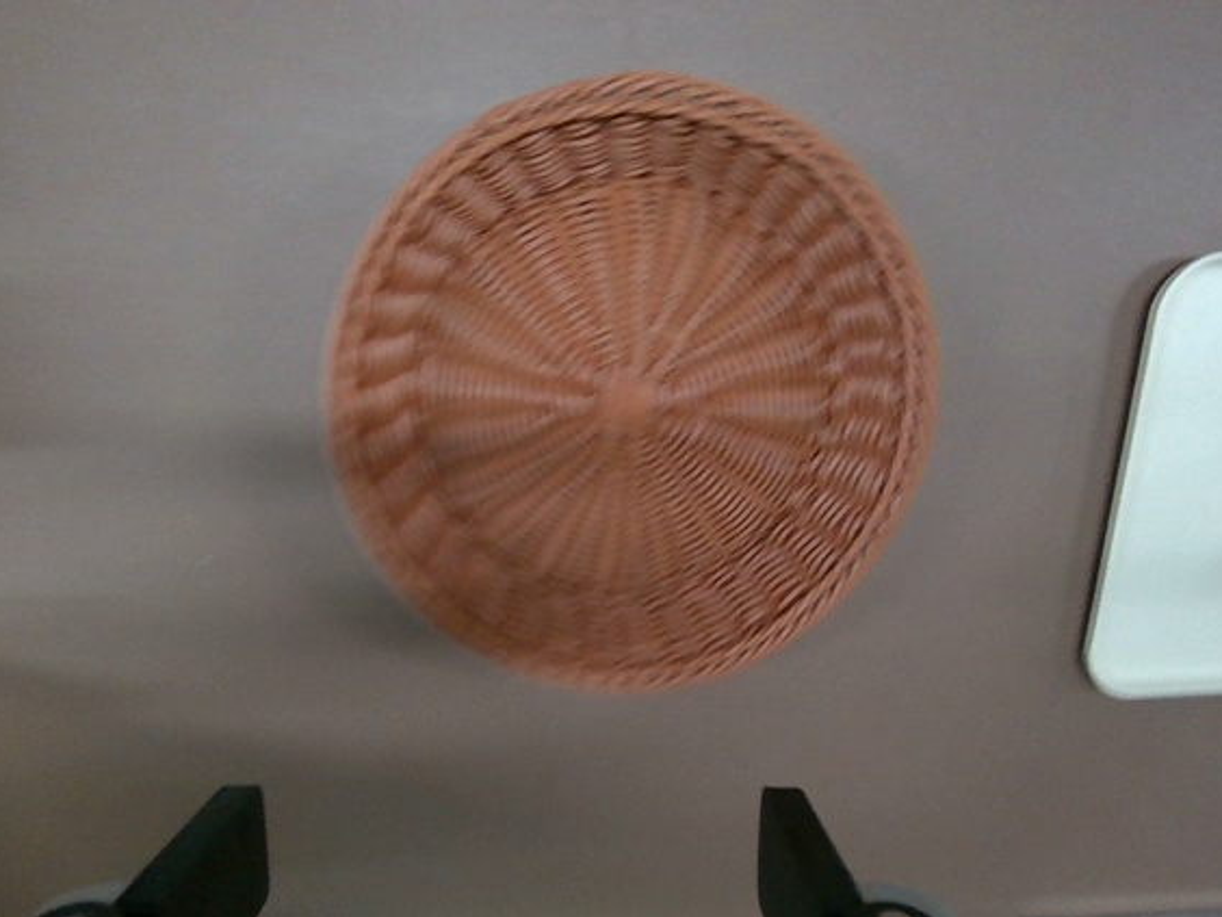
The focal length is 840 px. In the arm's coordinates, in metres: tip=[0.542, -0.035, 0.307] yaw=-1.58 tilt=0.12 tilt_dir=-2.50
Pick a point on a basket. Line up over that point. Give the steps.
Basket: at (631, 382)
Going straight down, the gripper lands at: (513, 484)
Error right in the image ≈ 0.063 m
Error up in the image ≈ 0.053 m
Image right, in the arm's axes = (cos(yaw), sin(yaw)) = (cos(-1.58), sin(-1.58)) = (-0.009, -1.000)
Image up, in the arm's axes = (-sin(yaw), cos(yaw)) = (1.000, -0.009)
Move = error right × image right + error up × image up = 0.063 × (-0.009, -1.000) + 0.053 × (1.000, -0.009) = (0.052, -0.063) m
Target = tip + move = (0.542, -0.035) + (0.052, -0.063) = (0.594, -0.098) m
Length of the move = √(0.052² + (-0.063)²) = 0.082 m
Lined up already (within 0.02 m)? 0.082 ≥ 0.02, so no
